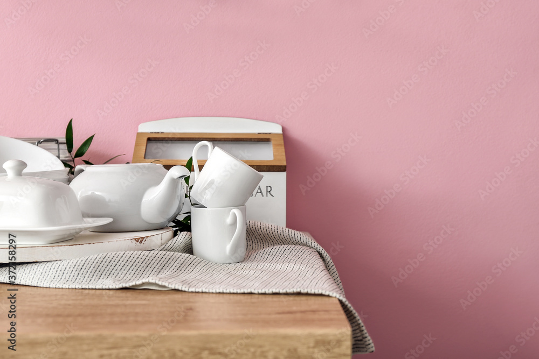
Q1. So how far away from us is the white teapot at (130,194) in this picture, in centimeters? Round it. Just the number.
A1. 85

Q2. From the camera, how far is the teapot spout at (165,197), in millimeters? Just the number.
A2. 849

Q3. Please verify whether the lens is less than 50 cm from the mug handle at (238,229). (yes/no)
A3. No

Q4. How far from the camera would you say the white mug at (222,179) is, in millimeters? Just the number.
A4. 801

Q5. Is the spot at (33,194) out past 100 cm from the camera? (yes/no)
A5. No

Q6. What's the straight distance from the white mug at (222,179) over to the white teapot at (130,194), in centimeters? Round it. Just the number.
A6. 15

